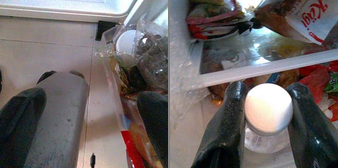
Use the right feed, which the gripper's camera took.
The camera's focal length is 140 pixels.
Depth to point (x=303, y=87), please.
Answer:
85 millimetres
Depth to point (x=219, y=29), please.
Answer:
429 millimetres
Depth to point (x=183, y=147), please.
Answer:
246 millimetres
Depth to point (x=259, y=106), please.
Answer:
79 millimetres
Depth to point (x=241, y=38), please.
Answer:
469 millimetres
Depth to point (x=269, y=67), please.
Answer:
297 millimetres
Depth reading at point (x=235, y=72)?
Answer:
286 millimetres
